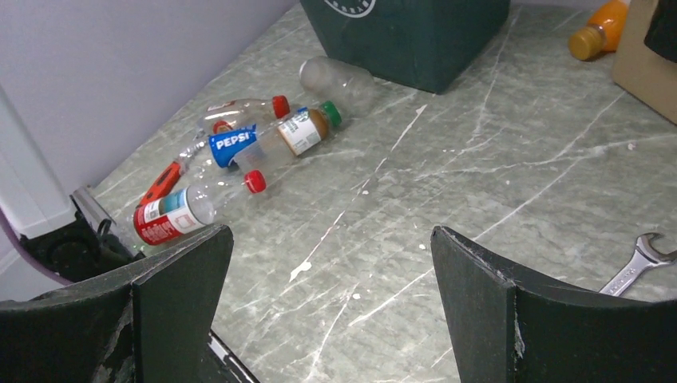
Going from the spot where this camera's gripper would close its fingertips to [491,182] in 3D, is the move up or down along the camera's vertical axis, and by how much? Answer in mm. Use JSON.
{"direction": "up", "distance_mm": 28}

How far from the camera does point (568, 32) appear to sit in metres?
0.528

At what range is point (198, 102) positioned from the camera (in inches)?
29.33

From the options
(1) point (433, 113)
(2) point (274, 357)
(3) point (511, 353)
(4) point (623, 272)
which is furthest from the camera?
(1) point (433, 113)

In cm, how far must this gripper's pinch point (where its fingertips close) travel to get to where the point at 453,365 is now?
25.5

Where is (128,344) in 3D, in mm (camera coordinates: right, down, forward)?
(-50, 36, 80)

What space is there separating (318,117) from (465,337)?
0.451m

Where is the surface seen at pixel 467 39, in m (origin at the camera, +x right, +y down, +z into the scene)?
(0.183, -0.224, 0.513)

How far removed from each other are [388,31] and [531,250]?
0.335 meters

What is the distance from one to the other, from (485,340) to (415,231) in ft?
1.078

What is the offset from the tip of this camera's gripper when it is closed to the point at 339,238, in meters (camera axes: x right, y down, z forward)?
(-0.001, 0.043, 0.295)

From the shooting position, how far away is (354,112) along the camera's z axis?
22.35 inches

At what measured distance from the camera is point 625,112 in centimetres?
42.1

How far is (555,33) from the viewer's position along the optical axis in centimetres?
53.5

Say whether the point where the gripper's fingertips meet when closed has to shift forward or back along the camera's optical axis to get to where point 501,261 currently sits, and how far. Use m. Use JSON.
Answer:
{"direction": "back", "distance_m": 0.050}

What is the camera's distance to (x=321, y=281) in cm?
41.7

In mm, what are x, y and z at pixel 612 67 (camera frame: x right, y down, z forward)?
(339, -155, 434)

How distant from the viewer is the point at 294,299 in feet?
1.360

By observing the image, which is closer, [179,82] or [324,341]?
[324,341]

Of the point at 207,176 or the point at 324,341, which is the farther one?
the point at 207,176

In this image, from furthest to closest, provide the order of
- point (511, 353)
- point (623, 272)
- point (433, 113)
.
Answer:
point (433, 113) > point (623, 272) > point (511, 353)

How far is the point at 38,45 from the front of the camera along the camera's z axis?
559mm

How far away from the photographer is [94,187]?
2.251 feet

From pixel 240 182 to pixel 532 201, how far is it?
1.340 ft

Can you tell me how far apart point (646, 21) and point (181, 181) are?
0.671 m

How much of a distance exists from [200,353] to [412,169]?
38.8 centimetres
